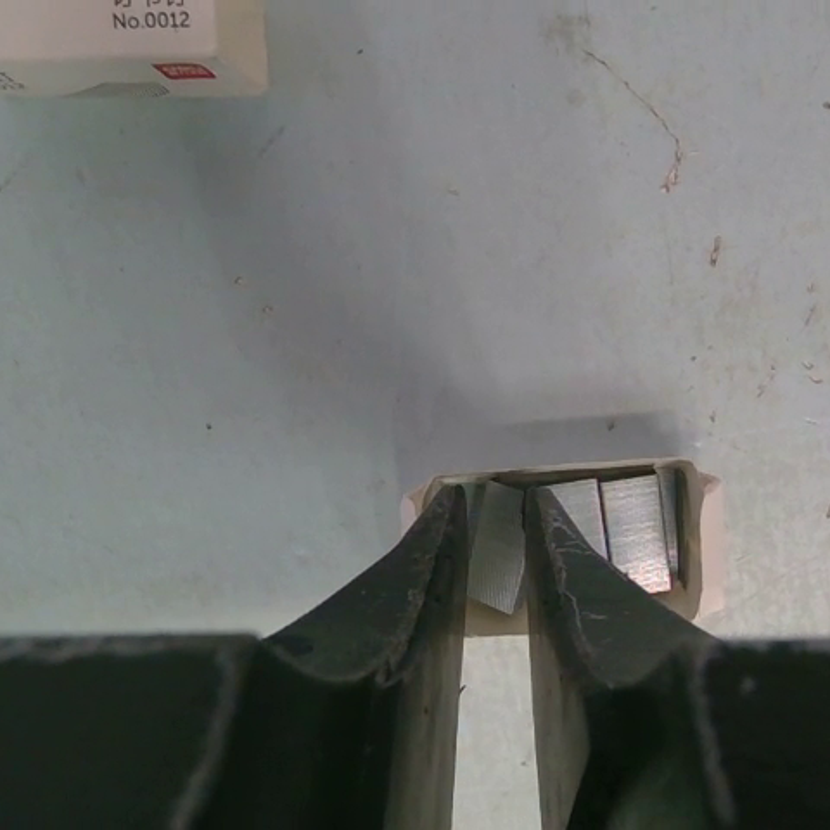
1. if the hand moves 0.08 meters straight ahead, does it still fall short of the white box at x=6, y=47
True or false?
false
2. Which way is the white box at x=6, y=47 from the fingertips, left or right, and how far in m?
0.078 left
